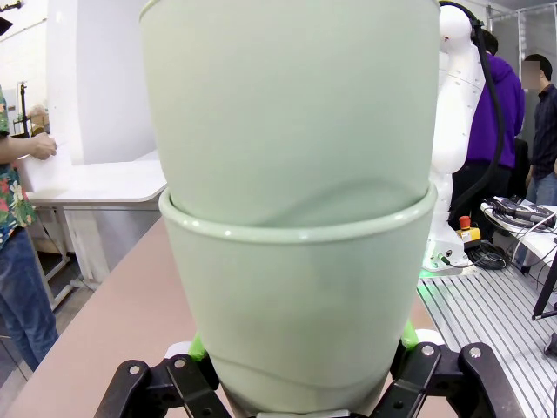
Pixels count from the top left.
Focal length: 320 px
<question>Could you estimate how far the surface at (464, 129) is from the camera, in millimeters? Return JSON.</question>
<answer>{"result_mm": 669}</answer>
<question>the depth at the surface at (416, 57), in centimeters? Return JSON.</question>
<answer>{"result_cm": 5.7}</answer>
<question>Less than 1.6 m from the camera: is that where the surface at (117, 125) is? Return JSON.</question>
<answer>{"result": false}</answer>
